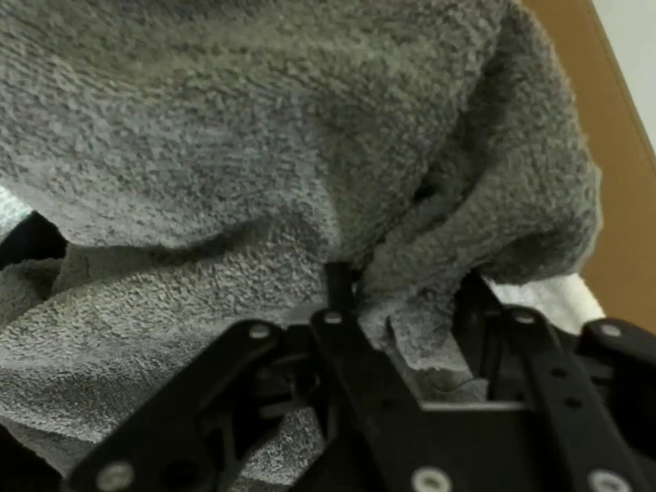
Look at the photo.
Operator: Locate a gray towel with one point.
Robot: (178, 150)
